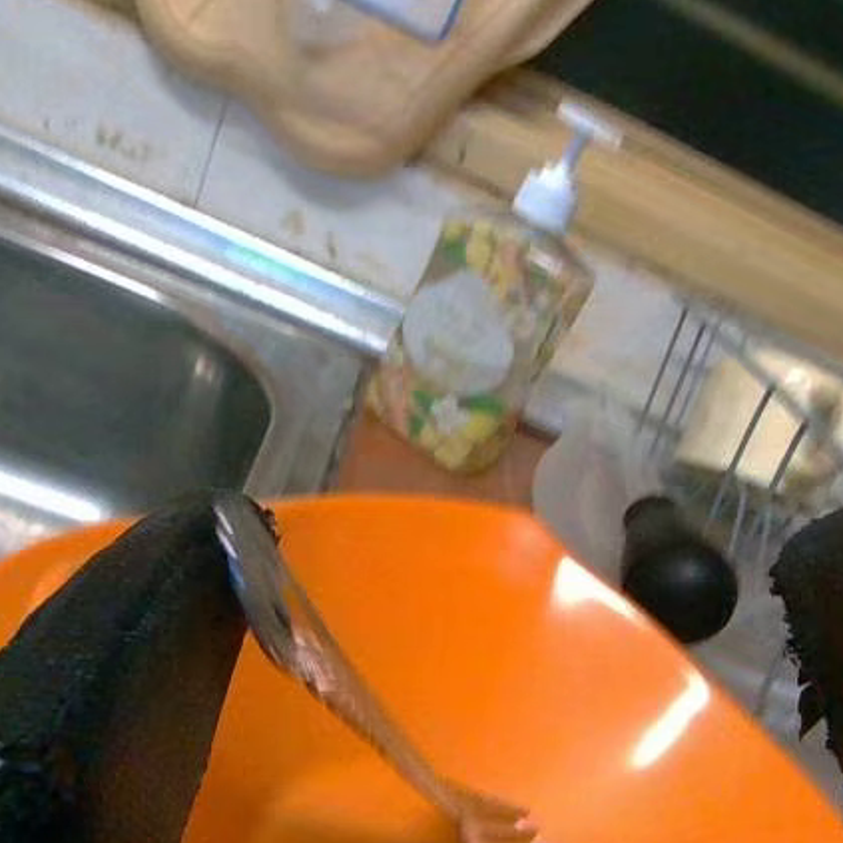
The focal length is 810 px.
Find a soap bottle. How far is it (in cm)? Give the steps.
Position in the image: (503, 285)
Edges: (421, 448), (588, 115)
Size in the image = sqrt((588 - 421)^2 + (448 - 115)^2) = 373 px
Physical size: about 18.3 cm
Distance = focal length * physical size / size in the image = 810 * 18.3 / 373 = 39.7 cm
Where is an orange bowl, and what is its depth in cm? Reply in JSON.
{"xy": [531, 682], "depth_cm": 23.7}
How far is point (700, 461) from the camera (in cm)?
45.1
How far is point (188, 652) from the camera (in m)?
0.079
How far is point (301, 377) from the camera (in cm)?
43.3
